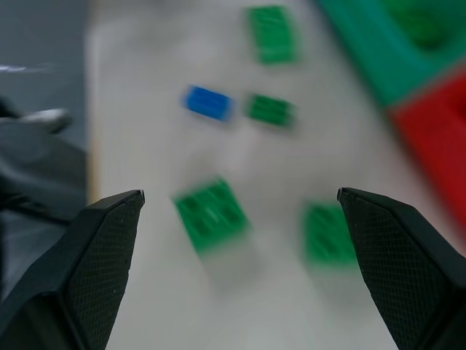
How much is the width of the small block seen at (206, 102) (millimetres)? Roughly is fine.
19 mm
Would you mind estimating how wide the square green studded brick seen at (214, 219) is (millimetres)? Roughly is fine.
31 mm
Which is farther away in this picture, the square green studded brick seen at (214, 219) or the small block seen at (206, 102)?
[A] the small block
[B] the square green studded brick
[A] the small block
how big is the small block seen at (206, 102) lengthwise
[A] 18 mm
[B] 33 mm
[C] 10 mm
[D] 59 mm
[B] 33 mm
